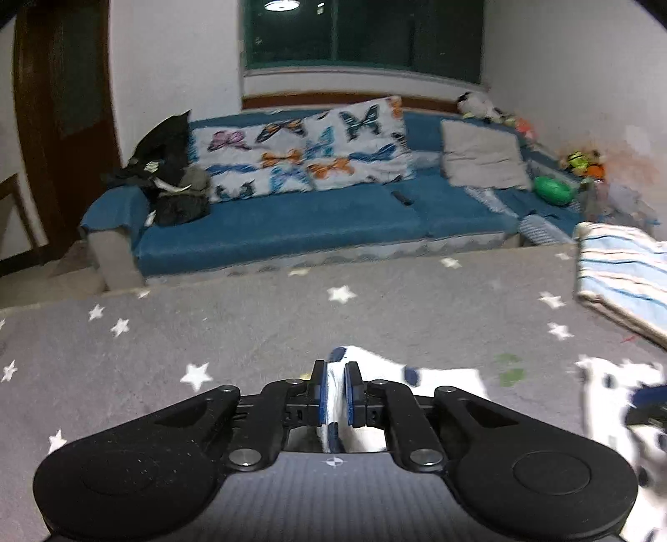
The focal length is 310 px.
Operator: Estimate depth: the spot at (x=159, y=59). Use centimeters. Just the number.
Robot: 107.4
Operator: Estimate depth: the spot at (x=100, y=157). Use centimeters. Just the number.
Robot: 129.6
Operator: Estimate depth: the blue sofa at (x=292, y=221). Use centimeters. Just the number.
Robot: 111.2
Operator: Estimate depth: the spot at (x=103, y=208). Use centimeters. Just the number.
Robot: 84.2
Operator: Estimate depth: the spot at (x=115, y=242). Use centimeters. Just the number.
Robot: 85.7
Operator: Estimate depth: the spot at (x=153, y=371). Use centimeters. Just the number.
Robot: 20.6
